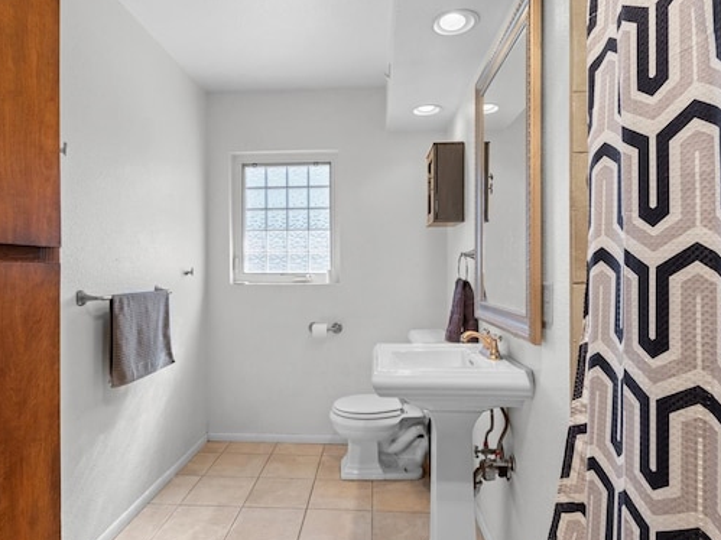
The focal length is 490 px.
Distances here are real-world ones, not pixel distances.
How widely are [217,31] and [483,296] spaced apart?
1.91 m

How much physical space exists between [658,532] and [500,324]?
3.96 ft

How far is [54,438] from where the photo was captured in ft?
3.90

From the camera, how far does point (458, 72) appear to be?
2382 millimetres

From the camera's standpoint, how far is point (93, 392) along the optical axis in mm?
2031

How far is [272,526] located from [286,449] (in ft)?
3.25

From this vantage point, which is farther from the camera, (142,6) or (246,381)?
(246,381)

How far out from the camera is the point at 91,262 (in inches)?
78.8

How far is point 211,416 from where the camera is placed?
344 centimetres

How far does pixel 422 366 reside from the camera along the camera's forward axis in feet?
6.93

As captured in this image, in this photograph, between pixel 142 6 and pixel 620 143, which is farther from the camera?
pixel 142 6

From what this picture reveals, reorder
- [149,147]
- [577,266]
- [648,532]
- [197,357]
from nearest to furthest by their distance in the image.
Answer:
[648,532], [577,266], [149,147], [197,357]

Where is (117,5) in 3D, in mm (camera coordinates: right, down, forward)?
(-1125, -1228, 2200)

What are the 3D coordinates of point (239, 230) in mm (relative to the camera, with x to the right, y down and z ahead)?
(-882, -288, 3497)

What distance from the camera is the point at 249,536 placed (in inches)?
86.6

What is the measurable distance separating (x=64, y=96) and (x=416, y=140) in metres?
2.20

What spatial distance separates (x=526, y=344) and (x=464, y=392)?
0.30 metres

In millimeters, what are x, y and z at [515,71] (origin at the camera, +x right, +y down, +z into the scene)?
(538, -696, 1730)

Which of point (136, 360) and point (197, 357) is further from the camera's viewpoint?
point (197, 357)

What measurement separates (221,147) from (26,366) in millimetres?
2590

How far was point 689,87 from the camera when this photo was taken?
2.17 ft

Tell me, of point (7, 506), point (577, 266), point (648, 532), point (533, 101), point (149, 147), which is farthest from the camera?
point (149, 147)

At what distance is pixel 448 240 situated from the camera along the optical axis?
10.8ft
